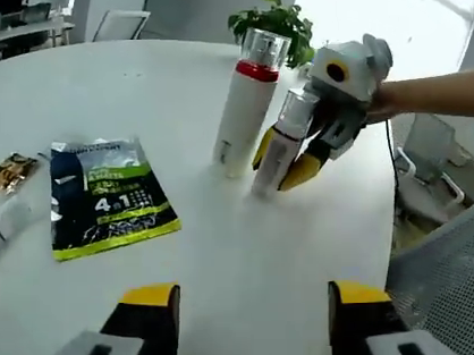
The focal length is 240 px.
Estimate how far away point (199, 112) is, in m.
0.400
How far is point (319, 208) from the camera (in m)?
0.286
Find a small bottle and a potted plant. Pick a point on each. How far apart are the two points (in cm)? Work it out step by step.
Small bottle: at (289, 130), depth ≈ 21.6 cm
Potted plant: at (281, 19), depth ≈ 80.8 cm
Offset in the image plane ≈ 58.2 cm
Depth offset = 80.8 - 21.6 = 59.2 cm
Straight-line distance = √(offset in the image plane² + depth offset²) = √(58.2² + 59.2²) = 83.0 cm
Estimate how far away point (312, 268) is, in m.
0.209
